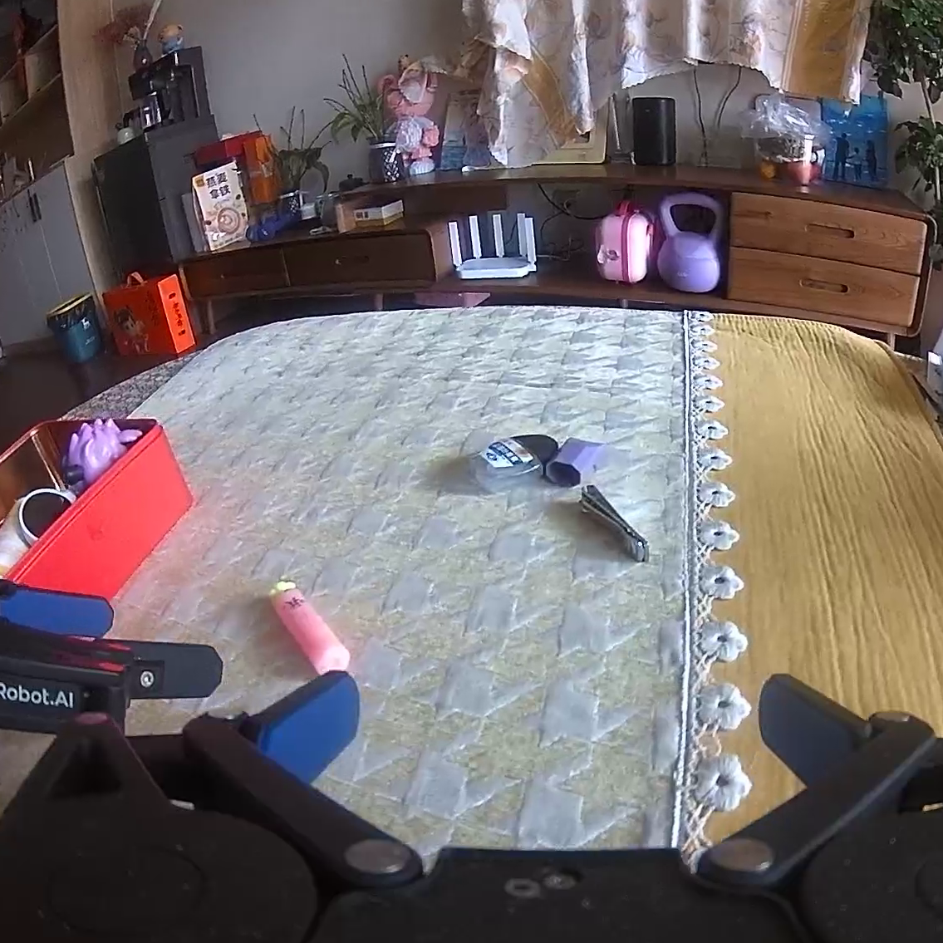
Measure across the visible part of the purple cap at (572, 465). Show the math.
Real size ≈ 3.3 cm
Opposite edges: (557, 484), (592, 441)
Apparent size = sqrt((592 - 557)^2 + (484 - 441)^2) = 55 px
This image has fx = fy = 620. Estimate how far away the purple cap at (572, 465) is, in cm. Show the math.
Depth = focal length * real size / apparent size = 620 * 3.3 / 55 = 37.2 cm
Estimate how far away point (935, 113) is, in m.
1.123
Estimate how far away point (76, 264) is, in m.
2.054
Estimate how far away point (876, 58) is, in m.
1.066
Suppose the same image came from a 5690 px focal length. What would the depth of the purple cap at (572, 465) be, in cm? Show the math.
Depth = focal length * real size / apparent size = 5690 * 3.3 / 55 = 341.4 cm
